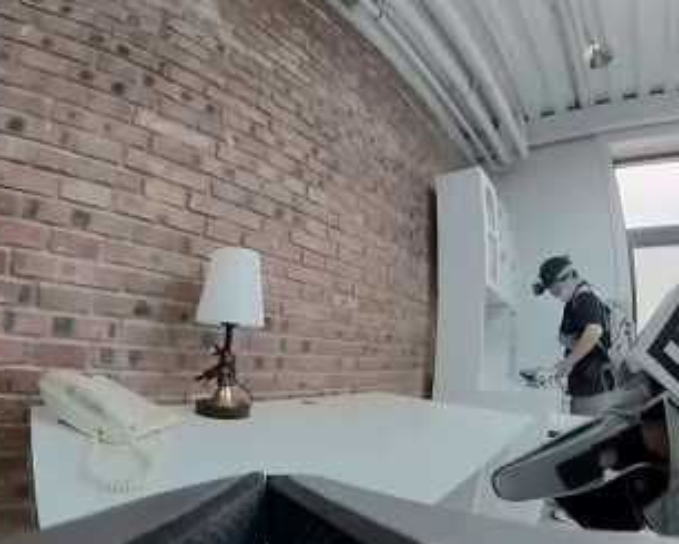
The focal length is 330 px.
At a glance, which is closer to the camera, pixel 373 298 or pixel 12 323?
pixel 12 323

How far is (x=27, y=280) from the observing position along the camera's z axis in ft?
1.536

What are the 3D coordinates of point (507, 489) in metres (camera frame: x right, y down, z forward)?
(0.129, 0.150, 0.210)

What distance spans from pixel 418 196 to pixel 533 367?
1595mm

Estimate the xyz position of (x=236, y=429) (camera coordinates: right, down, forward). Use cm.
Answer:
(-18.9, 30.2, 57.2)

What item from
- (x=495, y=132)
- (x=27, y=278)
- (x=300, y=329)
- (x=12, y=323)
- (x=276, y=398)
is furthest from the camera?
(x=495, y=132)

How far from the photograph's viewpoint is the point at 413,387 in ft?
5.466

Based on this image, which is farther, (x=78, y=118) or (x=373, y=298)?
(x=373, y=298)

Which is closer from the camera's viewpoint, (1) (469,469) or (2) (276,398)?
(1) (469,469)

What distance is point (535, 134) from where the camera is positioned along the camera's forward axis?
2729 mm

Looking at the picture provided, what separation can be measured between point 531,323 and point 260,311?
2423 mm

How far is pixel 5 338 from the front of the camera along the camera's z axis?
42.0 centimetres

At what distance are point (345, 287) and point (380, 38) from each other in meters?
1.398

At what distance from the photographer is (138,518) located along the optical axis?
62 mm

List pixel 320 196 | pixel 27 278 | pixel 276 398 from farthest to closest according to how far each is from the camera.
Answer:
pixel 320 196
pixel 276 398
pixel 27 278

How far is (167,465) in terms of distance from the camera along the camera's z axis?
349 millimetres

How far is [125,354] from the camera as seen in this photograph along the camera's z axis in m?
0.612

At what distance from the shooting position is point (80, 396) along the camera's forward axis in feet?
1.271

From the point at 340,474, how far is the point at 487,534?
422 mm

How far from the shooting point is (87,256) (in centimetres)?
57.2

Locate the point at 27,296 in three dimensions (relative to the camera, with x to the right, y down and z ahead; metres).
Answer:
(-0.589, 0.030, 0.465)

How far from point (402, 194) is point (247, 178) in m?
0.970

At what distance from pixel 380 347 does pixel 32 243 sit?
1.281 meters
